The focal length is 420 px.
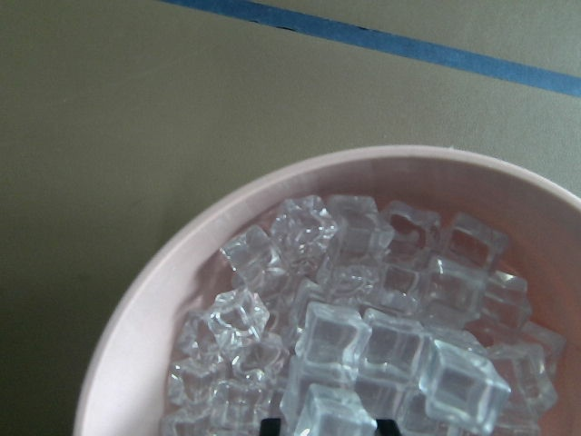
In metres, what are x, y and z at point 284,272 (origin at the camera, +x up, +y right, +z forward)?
(-0.023, -0.003, 0.173)

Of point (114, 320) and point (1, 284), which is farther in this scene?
point (1, 284)

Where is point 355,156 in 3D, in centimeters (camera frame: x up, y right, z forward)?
(1.8, 1.9, 12.5)

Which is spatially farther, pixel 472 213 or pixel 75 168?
pixel 75 168

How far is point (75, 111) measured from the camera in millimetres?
217

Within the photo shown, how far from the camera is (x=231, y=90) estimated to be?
0.218m

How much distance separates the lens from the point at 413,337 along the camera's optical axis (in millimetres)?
169

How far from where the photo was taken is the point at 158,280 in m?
0.132

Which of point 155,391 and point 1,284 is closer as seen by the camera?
point 155,391

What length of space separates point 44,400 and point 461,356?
0.694 feet

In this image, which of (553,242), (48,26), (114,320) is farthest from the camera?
(48,26)

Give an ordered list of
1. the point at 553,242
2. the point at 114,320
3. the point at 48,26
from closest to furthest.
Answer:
1. the point at 114,320
2. the point at 553,242
3. the point at 48,26

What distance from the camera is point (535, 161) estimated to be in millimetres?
223

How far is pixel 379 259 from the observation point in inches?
6.80

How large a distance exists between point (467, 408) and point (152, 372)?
118 mm

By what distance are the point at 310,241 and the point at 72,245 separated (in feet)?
0.436

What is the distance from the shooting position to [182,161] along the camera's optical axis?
0.219m

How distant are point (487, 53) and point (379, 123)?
2.68 inches

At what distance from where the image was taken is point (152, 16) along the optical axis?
215mm

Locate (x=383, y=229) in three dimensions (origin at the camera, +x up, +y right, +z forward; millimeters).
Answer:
(-5, 38, 172)

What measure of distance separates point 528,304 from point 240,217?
129 millimetres

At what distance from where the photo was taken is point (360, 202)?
0.562 feet

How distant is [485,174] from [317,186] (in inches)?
2.21
